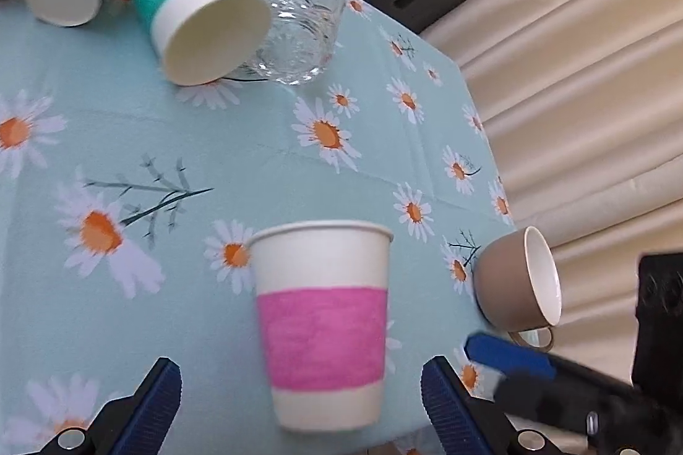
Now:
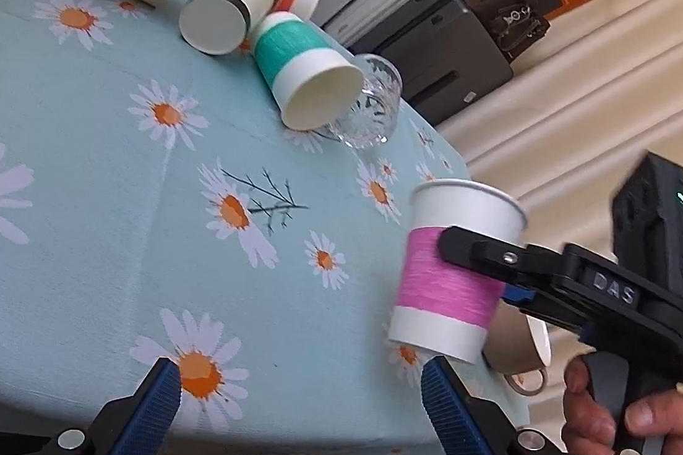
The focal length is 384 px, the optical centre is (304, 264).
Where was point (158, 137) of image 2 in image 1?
[2, 168]
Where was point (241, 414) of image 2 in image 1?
out of view
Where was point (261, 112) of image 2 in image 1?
[145, 78]
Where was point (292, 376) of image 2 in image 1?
[193, 418]
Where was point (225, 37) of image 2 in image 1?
[81, 4]
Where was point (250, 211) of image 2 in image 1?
[123, 223]
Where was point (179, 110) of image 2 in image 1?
[28, 120]
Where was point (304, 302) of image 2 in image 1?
[205, 323]
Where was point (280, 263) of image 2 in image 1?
[167, 281]
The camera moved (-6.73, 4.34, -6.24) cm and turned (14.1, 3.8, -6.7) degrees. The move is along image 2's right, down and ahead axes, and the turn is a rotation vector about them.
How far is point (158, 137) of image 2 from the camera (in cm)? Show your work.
Same point in image 1: (2, 168)
Lens distortion: too large to triangulate
Estimated depth ~ 20.0 cm
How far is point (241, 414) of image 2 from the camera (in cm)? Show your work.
Same point in image 1: out of view, so can't triangulate
Estimated depth ~ 17.1 cm
